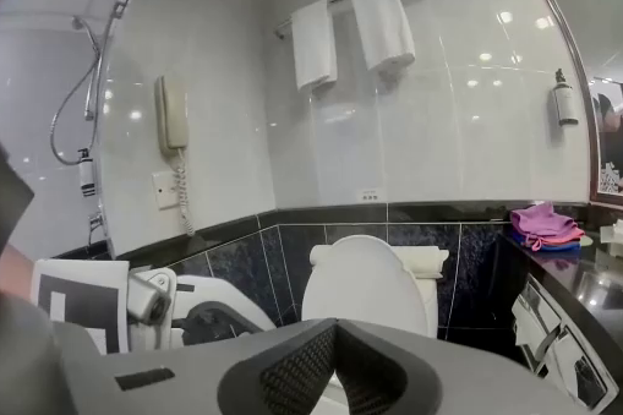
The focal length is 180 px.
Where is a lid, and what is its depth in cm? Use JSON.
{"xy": [359, 282], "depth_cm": 45.2}
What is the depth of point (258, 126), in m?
0.643
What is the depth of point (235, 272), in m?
0.568
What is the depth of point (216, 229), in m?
0.505
